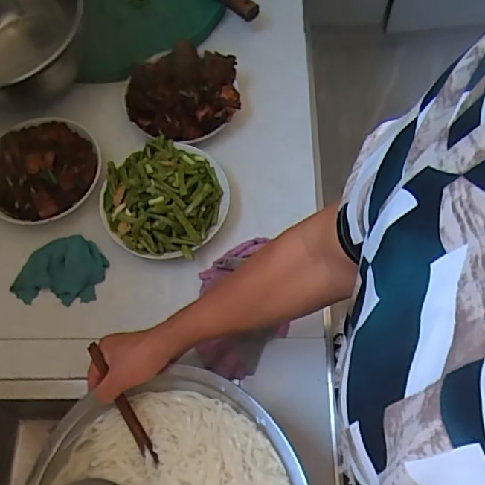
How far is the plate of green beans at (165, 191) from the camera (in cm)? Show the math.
Opposite edges: (99, 198), (230, 198)
Physical size ≈ 18.5 cm
Size in the image = 230 − 99 = 131 px
Focal length ≈ 480 px
Distance = focal length × physical size / size in the image = 480 × 18.5 / 131 = 67.8 cm
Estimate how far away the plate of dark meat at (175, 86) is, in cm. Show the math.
Opposite edges: (124, 95), (240, 95)
Physical size ≈ 17.5 cm
Size in the image = 240 − 124 = 116 px
Distance = focal length × physical size / size in the image = 480 × 17.5 / 116 = 72.4 cm
